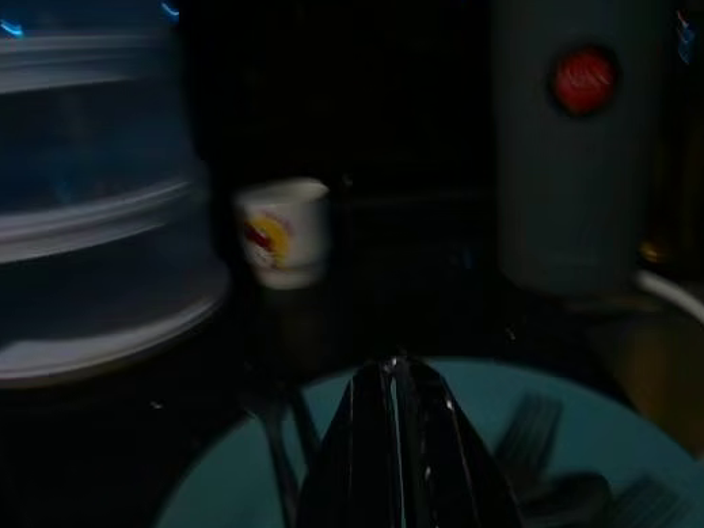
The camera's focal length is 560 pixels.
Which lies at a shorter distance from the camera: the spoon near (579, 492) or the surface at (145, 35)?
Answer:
I'd say the spoon near (579, 492).
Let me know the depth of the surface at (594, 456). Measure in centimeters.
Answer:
24.1 centimeters from the camera.
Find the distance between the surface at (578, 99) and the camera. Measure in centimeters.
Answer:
Around 36.3 centimeters.
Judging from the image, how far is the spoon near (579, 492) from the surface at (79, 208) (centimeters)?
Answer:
Straight line: 33.2 centimeters.
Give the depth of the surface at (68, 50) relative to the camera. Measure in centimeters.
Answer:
32.6 centimeters, roughly.
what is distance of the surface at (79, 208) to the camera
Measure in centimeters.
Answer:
Around 36.1 centimeters.
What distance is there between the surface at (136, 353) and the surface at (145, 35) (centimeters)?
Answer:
Close to 21.7 centimeters.
